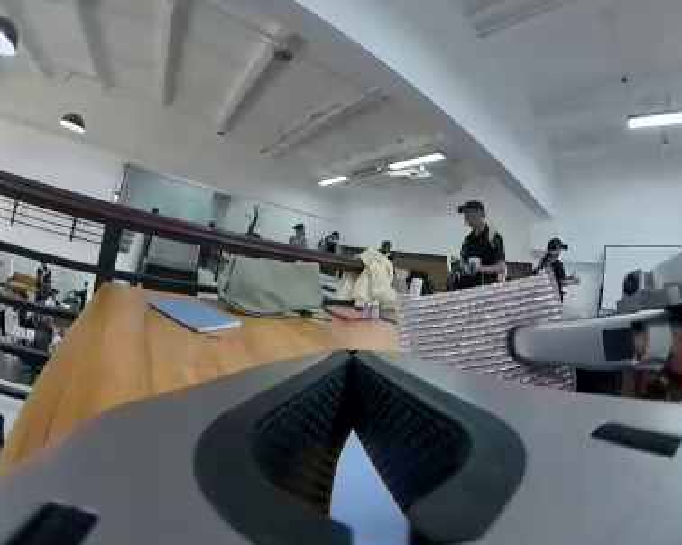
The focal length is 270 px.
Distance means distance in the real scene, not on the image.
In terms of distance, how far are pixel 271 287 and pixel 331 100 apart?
3863 mm

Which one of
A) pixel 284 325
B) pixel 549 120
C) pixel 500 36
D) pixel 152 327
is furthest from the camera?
pixel 549 120

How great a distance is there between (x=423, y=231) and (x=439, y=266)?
816 mm

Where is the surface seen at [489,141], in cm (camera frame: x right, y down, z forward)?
(136.4, -115.1, 206.1)

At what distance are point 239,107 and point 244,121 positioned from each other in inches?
19.04

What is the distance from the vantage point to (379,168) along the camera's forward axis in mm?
4905

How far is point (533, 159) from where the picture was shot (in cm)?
285.4

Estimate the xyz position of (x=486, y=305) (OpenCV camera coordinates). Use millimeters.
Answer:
(100, 26, 177)

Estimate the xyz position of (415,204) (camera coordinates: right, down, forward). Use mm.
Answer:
(1558, -1379, 5357)

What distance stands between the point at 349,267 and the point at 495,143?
199.5 cm

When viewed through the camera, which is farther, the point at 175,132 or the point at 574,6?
the point at 175,132

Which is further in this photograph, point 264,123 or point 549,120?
point 264,123

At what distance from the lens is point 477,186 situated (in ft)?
14.807

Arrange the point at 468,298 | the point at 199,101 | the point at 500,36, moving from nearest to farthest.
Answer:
the point at 468,298 → the point at 500,36 → the point at 199,101

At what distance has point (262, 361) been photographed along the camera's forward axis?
19.94 inches

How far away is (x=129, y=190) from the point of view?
4.485 meters

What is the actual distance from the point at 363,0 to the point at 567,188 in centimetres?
426.6

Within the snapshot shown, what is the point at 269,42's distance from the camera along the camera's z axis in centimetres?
233.3

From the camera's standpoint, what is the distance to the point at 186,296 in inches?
30.70

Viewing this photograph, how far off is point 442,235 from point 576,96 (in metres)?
3.220

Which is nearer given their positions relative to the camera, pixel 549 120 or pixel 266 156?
pixel 549 120

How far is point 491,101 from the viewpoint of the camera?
2.067 metres

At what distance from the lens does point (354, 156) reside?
207.06 inches
